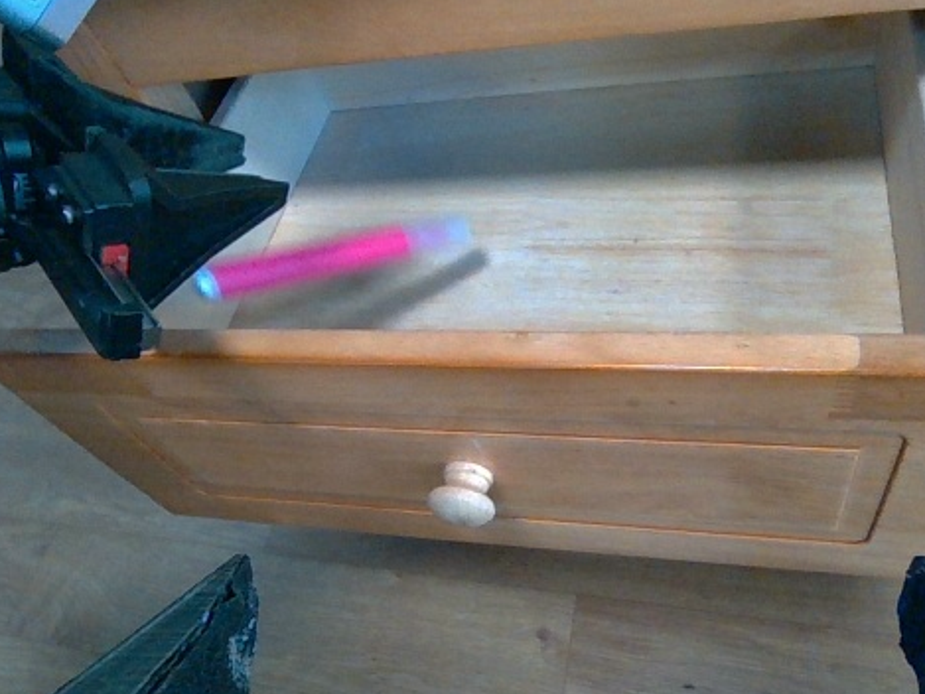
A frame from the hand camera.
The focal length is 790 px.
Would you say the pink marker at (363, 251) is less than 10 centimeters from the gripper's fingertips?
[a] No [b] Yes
a
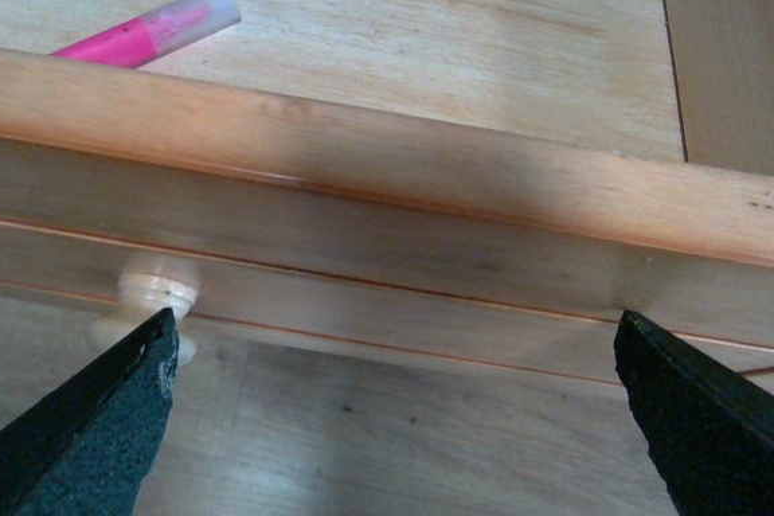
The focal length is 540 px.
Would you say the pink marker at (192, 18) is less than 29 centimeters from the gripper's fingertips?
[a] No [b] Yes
b
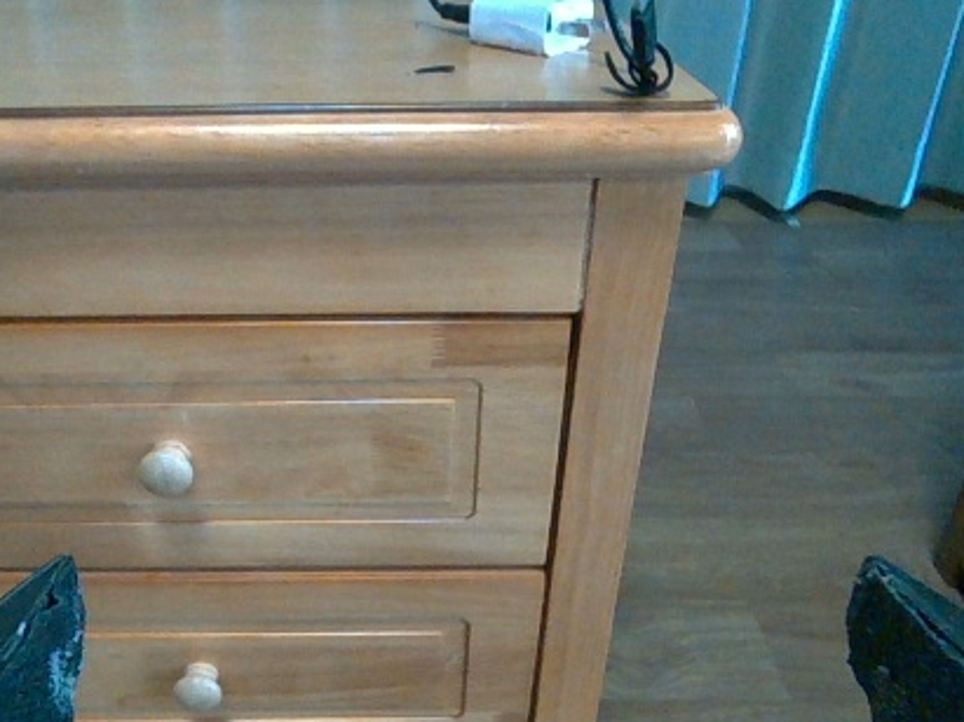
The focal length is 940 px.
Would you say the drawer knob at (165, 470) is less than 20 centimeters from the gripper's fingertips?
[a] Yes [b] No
b
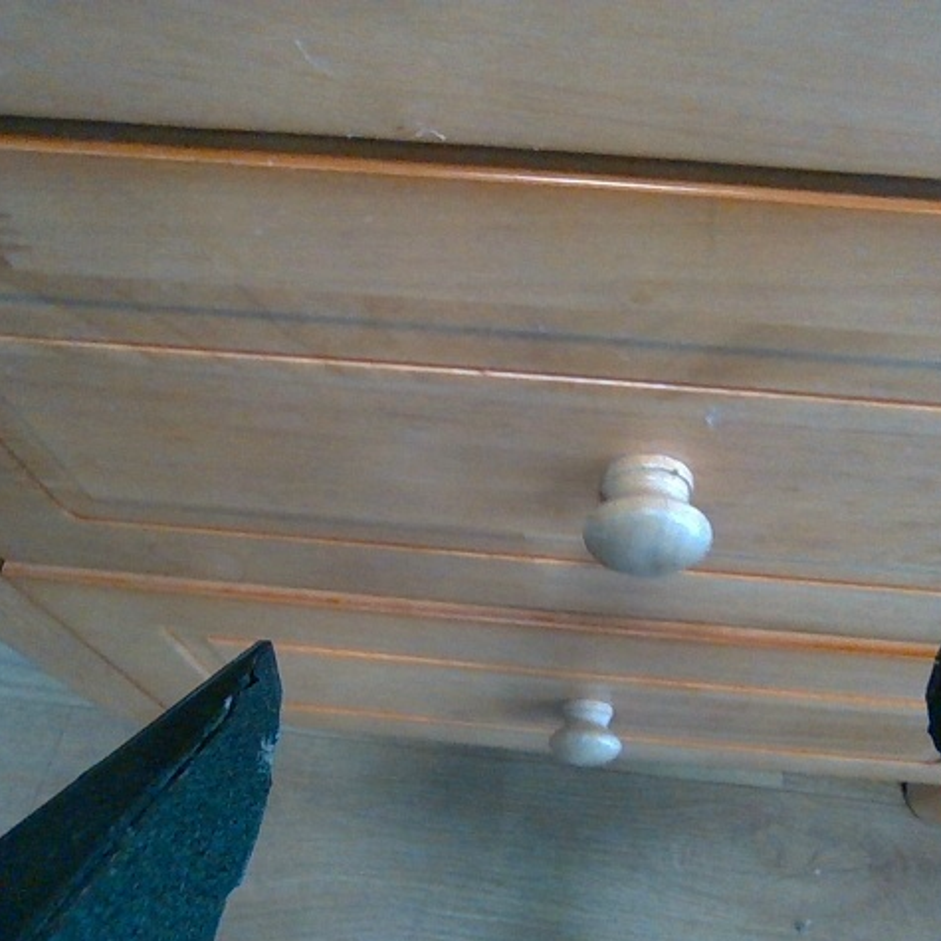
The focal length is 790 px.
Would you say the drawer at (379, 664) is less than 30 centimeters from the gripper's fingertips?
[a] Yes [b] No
a
